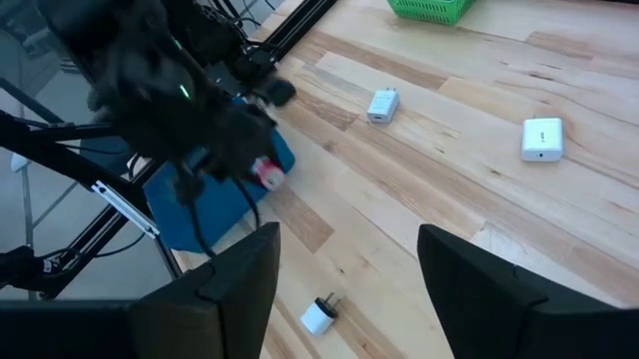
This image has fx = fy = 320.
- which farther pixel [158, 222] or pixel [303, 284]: Pixel [158, 222].
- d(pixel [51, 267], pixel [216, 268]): 82.8 centimetres.
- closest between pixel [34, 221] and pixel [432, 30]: Pixel [432, 30].
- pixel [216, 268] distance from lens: 7.1 centimetres.
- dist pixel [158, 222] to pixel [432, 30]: 58.0 centimetres.
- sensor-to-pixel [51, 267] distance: 67.5 centimetres.
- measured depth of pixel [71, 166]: 58.1 centimetres.
